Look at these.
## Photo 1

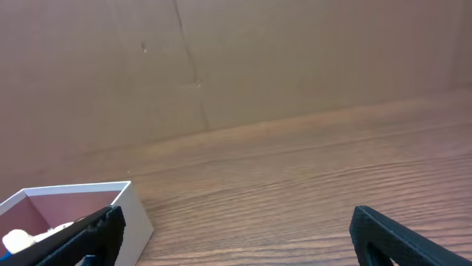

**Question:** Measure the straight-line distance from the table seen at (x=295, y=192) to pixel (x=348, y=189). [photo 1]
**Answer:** ~7.7 cm

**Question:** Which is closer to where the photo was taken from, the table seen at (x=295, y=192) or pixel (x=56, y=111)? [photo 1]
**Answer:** the table seen at (x=295, y=192)

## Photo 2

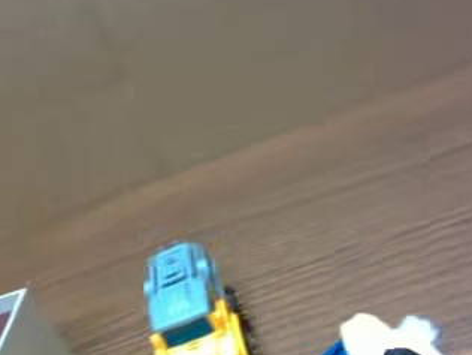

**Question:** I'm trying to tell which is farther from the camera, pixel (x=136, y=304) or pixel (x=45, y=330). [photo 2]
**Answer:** pixel (x=136, y=304)

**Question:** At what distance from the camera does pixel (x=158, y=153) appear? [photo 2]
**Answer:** ~61.7 cm

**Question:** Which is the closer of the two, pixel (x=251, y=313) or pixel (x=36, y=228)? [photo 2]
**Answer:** pixel (x=251, y=313)

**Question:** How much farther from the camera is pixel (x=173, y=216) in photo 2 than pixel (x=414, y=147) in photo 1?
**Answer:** 13.2 cm

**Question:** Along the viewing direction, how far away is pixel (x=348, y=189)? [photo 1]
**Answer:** ~34.9 cm

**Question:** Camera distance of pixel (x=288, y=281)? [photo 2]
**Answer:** ~38.5 cm

